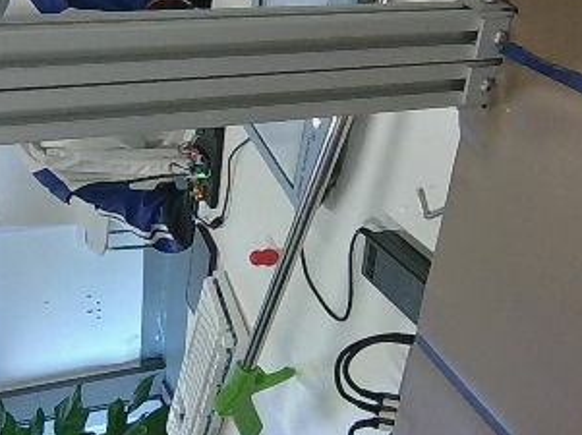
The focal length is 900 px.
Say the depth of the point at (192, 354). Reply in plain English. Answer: Relative to the camera, the point at (192, 354) sits at a depth of 140.7 centimetres.
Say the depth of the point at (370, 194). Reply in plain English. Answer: Relative to the camera, the point at (370, 194) sits at a depth of 89.6 centimetres.
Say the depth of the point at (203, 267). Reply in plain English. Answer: Relative to the camera, the point at (203, 267) sits at a depth of 138.5 centimetres.
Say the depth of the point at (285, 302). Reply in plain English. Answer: Relative to the camera, the point at (285, 302) sits at a depth of 111.8 centimetres.
